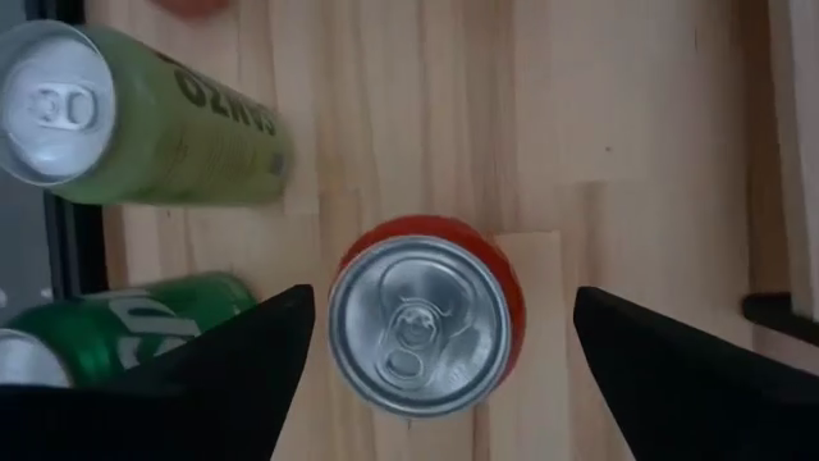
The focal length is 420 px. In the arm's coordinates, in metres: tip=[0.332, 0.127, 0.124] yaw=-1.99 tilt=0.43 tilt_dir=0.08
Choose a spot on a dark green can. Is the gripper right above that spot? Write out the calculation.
Dark green can: pixel (78, 339)
Where the gripper would land: (452, 304)
Gap right in the image ~ -0.134 m
Gap up in the image ~ -0.017 m
Image right, in the arm's axes = (cos(yaw), sin(yaw)) = (cos(-1.99), sin(-1.99)) = (-0.407, -0.913)
Image up, in the arm's axes = (-sin(yaw), cos(yaw)) = (0.913, -0.407)
Move = gap right * image right + gap up * image up = -0.134 * (-0.407, -0.913) + (-0.017) * (0.913, -0.407) = (0.039, 0.129) m
Target = tip + move = (0.332, 0.127) + (0.039, 0.129) = (0.371, 0.256) m
Distance to move = sqrt(0.039**2 + 0.129**2) = 0.135 m
Lined up (within 0.02 m)? 0.135 >= 0.02, so no
